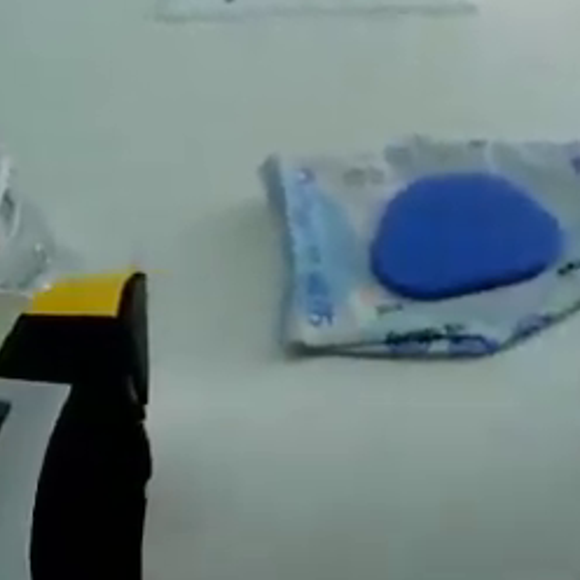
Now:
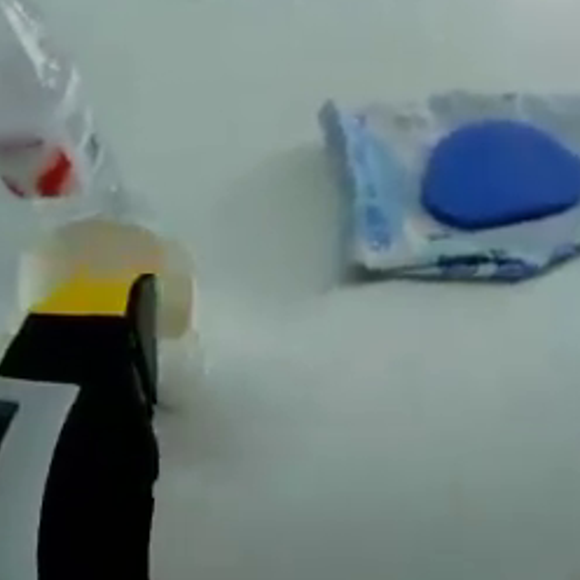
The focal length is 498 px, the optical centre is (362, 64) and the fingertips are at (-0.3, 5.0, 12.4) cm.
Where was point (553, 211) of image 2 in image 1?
[519, 278]
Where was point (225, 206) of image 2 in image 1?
[160, 267]
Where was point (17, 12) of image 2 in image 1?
out of view
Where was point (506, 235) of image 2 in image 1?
[465, 305]
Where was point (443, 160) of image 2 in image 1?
[396, 220]
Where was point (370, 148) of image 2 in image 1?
[316, 207]
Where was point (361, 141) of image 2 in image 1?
[304, 200]
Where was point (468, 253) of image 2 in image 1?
[420, 329]
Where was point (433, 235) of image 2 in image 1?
[383, 306]
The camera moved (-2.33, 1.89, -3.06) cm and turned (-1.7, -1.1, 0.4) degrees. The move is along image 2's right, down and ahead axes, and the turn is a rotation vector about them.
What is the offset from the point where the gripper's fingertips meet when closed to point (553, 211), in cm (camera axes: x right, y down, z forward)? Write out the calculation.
Match in image 1: (519, 278)
Lens distortion: too large to triangulate
Estimated depth ≈ 27.3 cm
Right of the camera ≈ 11.4 cm
Down from the camera ≈ 8.8 cm
Offset = (right, down, depth) − fingertips = (11.4, 8.8, 27.3) − (-0.3, 5.0, 12.4) = (11.7, 3.8, 14.9) cm
Between the fingers? no
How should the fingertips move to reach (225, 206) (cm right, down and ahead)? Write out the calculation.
Match in image 1: (160, 267)
Lens distortion: too large to triangulate
Estimated depth ≈ 27.0 cm
Right of the camera ≈ -7.8 cm
Down from the camera ≈ 8.2 cm
Offset = (right, down, depth) − fingertips = (-7.8, 8.2, 27.0) − (-0.3, 5.0, 12.4) = (-7.5, 3.2, 14.6) cm
Between the fingers? no
